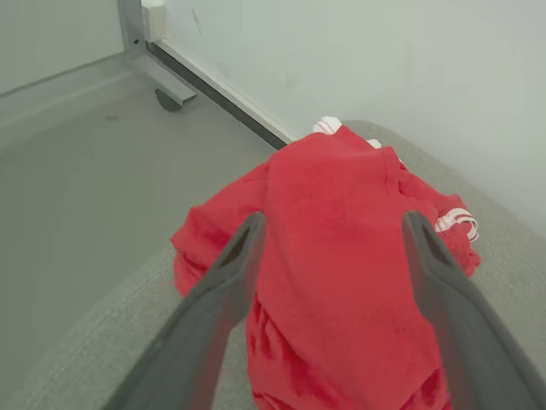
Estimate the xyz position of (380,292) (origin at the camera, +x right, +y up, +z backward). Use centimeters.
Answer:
(6.4, -5.3, -19.0)

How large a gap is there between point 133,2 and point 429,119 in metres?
0.664

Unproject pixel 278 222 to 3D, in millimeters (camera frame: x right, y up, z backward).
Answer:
(4, -12, -220)

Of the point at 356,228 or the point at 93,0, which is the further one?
the point at 93,0

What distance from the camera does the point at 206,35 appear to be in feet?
2.500

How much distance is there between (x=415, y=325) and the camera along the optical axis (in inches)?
7.37

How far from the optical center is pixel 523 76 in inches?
16.54

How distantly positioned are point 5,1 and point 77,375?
63.6 cm

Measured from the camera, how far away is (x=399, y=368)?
0.599ft

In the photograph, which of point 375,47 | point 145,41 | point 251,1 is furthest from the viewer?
point 145,41

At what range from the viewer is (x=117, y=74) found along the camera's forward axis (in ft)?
2.555

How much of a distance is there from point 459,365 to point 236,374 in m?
0.214

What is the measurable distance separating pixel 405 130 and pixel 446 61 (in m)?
0.135

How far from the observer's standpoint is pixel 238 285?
0.088 meters

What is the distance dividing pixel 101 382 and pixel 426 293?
0.804 feet

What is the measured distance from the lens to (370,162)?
0.241 m

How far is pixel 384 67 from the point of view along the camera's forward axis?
0.546m

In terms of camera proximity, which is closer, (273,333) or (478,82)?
(273,333)

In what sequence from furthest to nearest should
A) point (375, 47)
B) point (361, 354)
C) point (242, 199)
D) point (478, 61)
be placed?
point (375, 47), point (478, 61), point (242, 199), point (361, 354)

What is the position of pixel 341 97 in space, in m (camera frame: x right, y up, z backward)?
(0.131, 0.208, -0.631)

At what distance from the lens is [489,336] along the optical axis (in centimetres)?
5.8

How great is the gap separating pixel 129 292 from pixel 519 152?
1.853 feet

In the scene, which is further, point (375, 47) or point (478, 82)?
point (375, 47)
